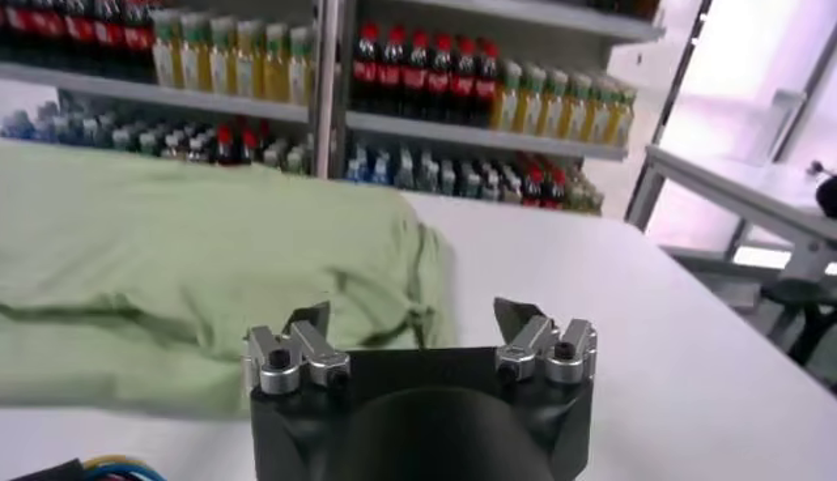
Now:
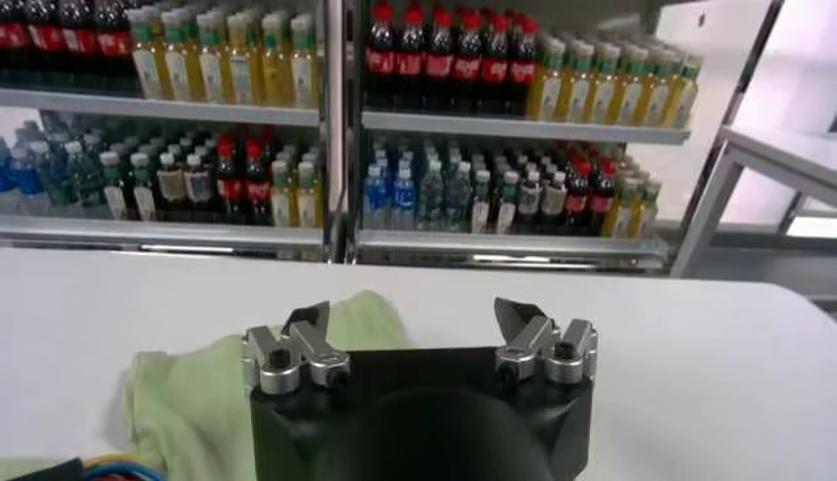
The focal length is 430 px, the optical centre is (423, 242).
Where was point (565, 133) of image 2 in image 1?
[521, 144]
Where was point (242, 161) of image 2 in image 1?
[238, 148]
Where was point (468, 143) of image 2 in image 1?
[440, 151]
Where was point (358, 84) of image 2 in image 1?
[346, 91]
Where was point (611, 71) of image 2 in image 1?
[561, 93]
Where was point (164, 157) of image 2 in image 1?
[169, 139]
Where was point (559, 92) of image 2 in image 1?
[516, 107]
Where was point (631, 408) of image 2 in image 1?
[477, 251]
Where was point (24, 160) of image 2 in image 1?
[43, 132]
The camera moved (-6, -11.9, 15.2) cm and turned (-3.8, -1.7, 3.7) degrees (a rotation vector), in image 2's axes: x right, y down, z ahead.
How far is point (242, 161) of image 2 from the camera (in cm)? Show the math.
Match in image 1: (238, 148)
Lens distortion: small
With the camera's turn undone = (238, 148) rotated by (3.8, 1.7, -3.7) degrees = (244, 131)
Parallax in y = 131 − 161 = -30 px
Pixels from centre = 131 − 242 = -111 px
Depth = (focal length × move down − pixels from centre × move ahead) / parallax = (430 × (-11.9) − (-111) × 15.2) / (-30) = (-5117 − (-1687.2)) / (-30) = -3429.8 / (-30) = 114.3 cm
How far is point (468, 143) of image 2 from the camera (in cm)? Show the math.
Match in image 1: (440, 151)
Lens distortion: small
With the camera's turn undone = (440, 151) rotated by (3.8, 1.7, -3.7) degrees = (446, 119)
Parallax in y = 119 − 143 = -24 px
Pixels from centre = 119 − 242 = -123 px
Depth = (focal length × move down − pixels from centre × move ahead) / parallax = (430 × (-11.9) − (-123) × 15.2) / (-24) = (-5117 − (-1869.6)) / (-24) = -3247.4 / (-24) = 135.3 cm
